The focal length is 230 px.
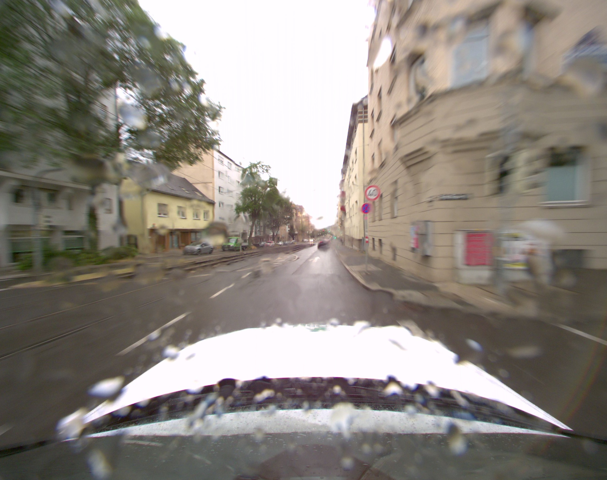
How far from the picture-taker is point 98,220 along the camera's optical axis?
15994mm

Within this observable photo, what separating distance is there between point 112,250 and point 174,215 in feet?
42.8

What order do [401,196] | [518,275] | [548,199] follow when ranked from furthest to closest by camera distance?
1. [401,196]
2. [548,199]
3. [518,275]

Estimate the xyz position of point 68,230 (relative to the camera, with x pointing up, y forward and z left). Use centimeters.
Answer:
(63, 1769, 1863)

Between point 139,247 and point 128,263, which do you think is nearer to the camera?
point 128,263

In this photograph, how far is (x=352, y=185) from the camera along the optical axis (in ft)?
27.9

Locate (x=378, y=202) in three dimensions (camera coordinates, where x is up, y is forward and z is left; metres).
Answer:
(2.32, 14.75, -4.58)

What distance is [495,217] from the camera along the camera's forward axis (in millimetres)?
6439

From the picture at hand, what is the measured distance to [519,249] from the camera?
19.8 feet

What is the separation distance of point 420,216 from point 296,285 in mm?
4799

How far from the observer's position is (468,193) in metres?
6.39

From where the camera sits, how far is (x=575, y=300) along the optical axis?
451 centimetres

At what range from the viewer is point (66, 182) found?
16.3 metres

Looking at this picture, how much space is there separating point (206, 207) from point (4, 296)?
1242 inches

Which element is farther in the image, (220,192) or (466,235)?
(220,192)

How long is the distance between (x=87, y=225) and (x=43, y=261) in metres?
3.37

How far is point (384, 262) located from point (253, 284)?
7201 mm

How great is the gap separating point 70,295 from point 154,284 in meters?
2.04

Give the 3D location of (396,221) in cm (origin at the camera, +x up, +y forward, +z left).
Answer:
(77, 1054, -414)

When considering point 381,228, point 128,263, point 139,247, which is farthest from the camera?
point 139,247

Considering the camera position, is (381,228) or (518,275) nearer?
(518,275)

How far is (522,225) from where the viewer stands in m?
6.12

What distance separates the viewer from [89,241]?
18.8 m
